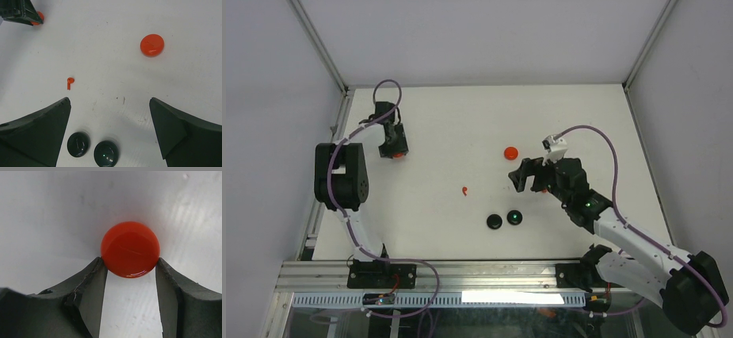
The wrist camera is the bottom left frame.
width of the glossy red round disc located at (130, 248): 4.6 cm
